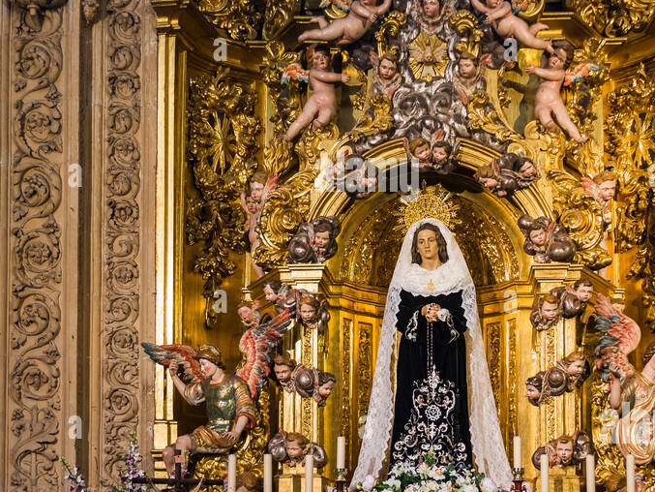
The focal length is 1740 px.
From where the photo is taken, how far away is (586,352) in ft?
52.4

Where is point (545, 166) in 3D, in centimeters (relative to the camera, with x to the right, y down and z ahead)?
(195, -71, 1557)

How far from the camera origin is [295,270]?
15484 mm

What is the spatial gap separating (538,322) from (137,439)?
11.9ft

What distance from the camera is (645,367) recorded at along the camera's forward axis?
1468 cm

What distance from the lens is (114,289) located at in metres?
15.5

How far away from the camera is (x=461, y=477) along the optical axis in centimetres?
1398

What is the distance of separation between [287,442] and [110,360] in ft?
5.63

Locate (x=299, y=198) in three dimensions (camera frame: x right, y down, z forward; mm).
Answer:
(-253, -432, 15747)

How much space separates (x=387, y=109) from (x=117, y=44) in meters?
2.51

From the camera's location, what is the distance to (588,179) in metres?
15.6

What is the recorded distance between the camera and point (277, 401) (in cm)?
1599

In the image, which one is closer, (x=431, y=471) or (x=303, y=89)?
(x=431, y=471)

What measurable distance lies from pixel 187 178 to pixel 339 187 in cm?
144

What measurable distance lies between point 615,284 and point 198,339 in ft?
12.6

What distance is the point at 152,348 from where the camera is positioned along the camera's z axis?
14957 millimetres

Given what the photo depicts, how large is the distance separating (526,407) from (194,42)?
14.9 feet

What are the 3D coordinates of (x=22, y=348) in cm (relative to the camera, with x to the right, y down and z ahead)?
(-259, 87, 1491)

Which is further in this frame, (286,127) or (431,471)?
(286,127)

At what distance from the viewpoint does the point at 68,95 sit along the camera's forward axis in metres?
15.2
